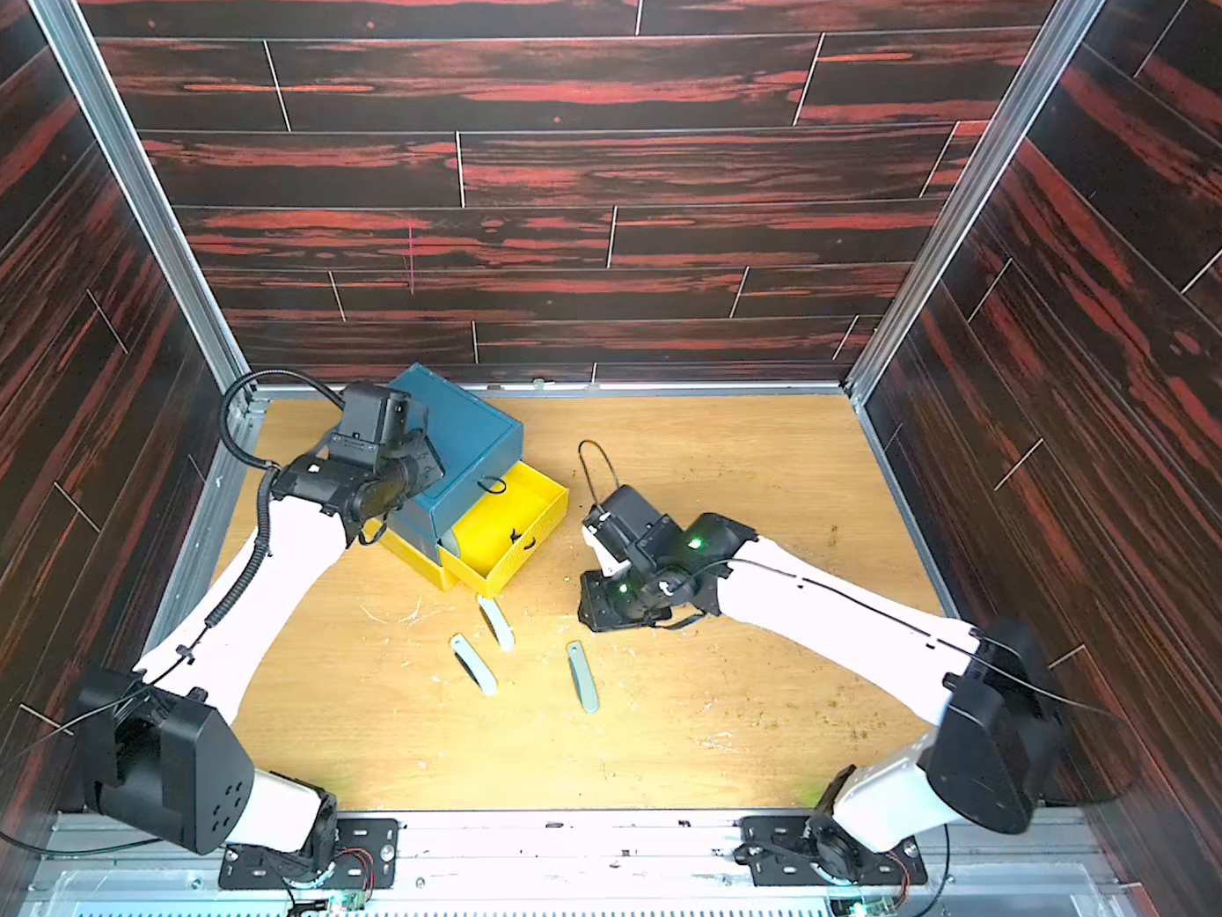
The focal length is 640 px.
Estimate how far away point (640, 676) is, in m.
0.89
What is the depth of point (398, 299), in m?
1.09
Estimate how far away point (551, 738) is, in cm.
84.3
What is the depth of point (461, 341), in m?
1.17
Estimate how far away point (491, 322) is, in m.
1.14
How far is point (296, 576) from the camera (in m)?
0.51
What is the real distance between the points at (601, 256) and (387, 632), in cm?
66.4
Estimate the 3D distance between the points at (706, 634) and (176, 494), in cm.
85.6
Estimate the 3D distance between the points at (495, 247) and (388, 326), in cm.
26.3
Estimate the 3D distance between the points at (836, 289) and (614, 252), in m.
0.40
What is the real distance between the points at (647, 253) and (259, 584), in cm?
75.4
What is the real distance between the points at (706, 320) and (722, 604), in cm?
70.4
